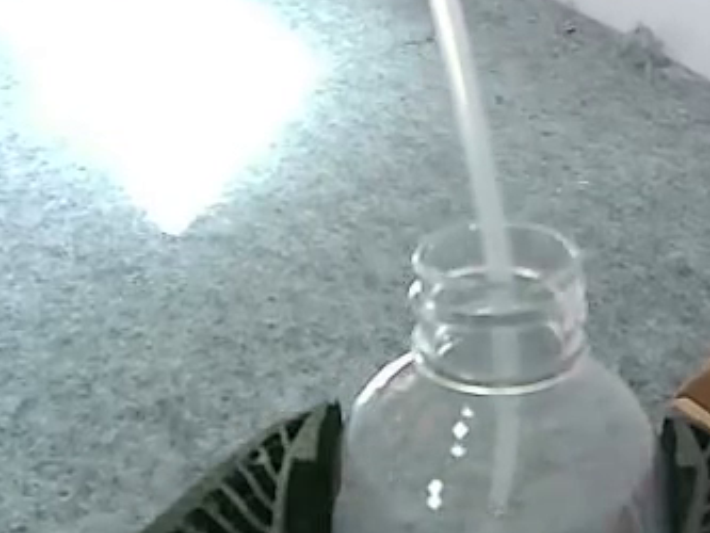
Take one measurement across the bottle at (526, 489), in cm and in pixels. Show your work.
True span ~ 4.0 cm
Endpoints: (342, 489), (657, 489)
Span in the image = 657 - 342 = 315 px
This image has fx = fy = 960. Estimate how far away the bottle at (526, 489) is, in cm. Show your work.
Distance = focal length * true span / span in the image = 960 * 4.0 / 315 = 12.2 cm
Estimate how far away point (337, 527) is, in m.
0.123
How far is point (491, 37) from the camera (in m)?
0.544
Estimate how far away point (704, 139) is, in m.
0.481
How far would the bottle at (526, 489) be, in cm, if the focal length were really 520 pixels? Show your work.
Distance = focal length * true span / span in the image = 520 * 4.0 / 315 = 6.6 cm
